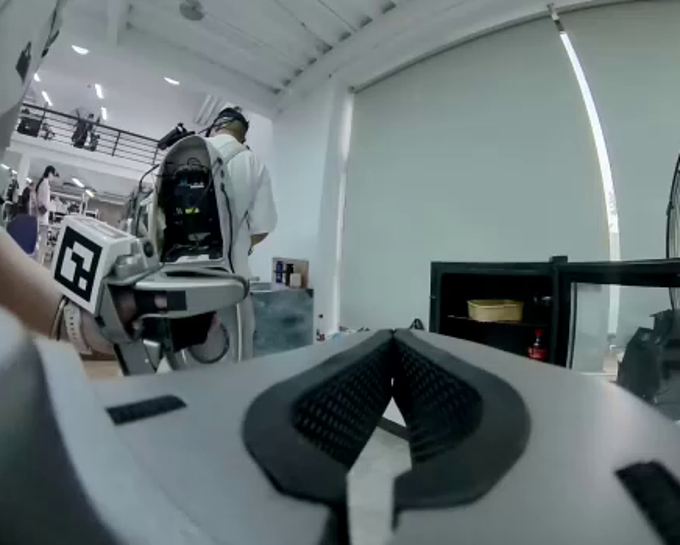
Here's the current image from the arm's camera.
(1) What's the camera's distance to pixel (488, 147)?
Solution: About 96.0 cm
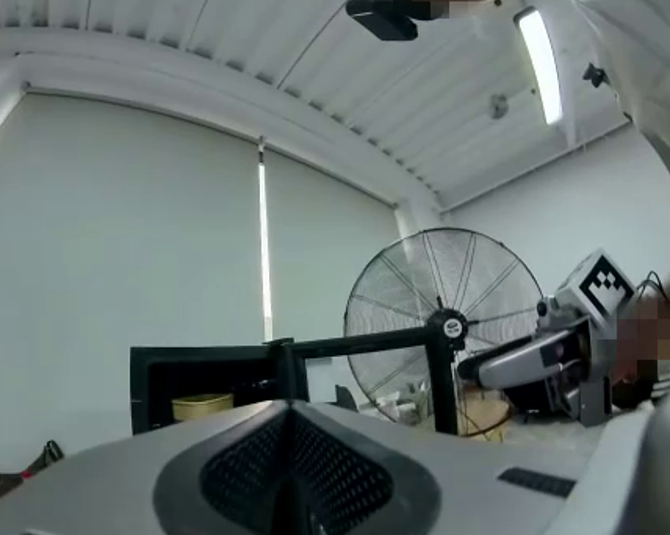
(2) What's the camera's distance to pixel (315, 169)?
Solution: About 198.9 cm
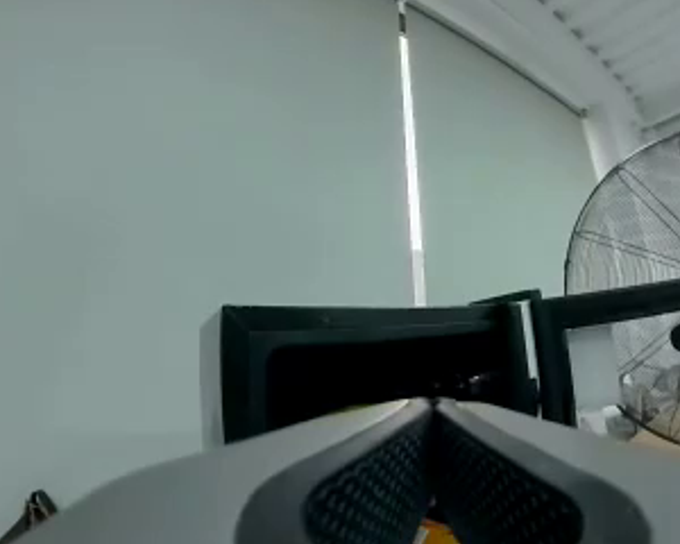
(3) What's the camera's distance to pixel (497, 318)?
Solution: About 43.2 cm
